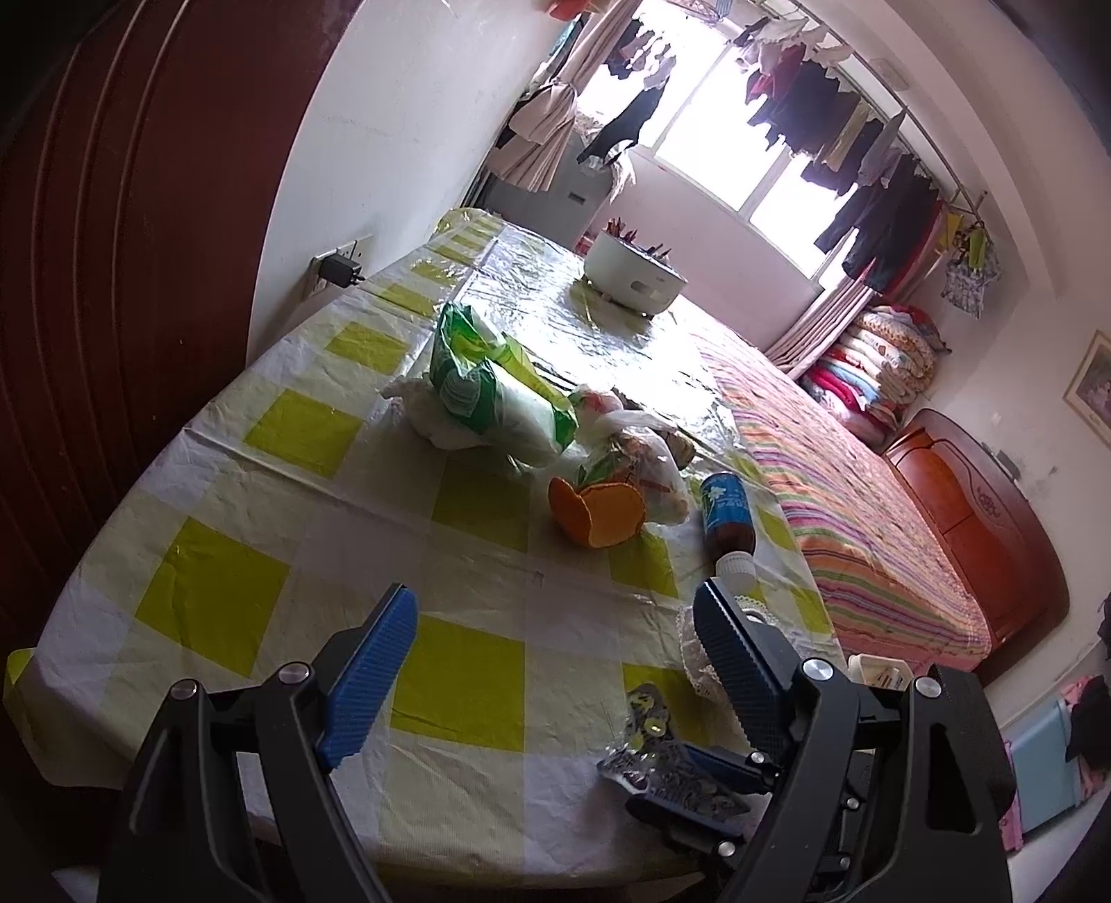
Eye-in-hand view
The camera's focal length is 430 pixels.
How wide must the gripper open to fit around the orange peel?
I'd say 3.9 centimetres.

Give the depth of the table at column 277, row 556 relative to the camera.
Looks like 15.4 centimetres.

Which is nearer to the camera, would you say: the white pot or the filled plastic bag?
The filled plastic bag is closer to the camera.

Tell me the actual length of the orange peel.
close to 6.0 centimetres

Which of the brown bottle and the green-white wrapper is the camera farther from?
The brown bottle is the more distant one.

